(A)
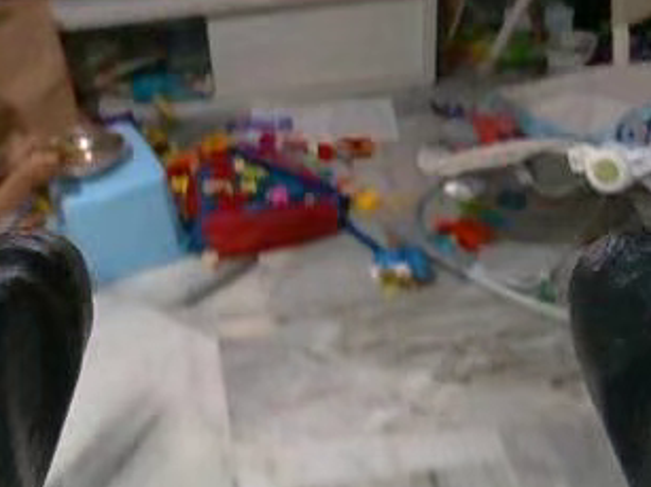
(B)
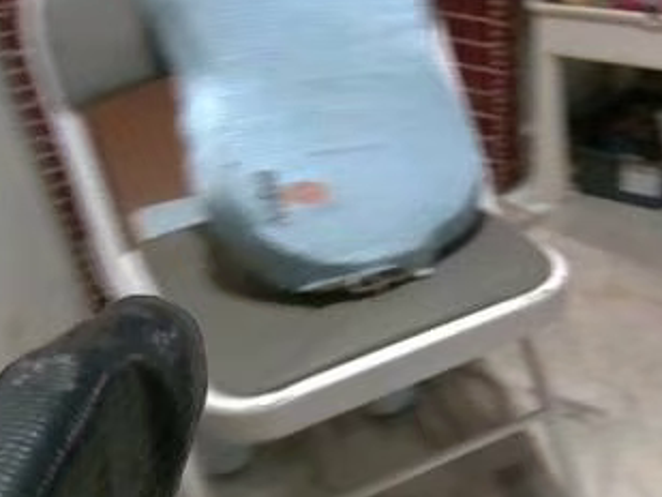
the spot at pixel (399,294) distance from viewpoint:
0.83 m
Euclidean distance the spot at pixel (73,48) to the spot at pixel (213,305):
0.29 m
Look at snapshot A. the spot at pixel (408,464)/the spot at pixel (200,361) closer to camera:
the spot at pixel (408,464)
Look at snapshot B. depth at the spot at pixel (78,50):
0.90 m
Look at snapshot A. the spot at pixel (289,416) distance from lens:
1.28 m
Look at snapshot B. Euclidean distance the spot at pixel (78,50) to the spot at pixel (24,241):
0.27 m
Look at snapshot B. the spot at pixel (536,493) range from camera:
1.11 m
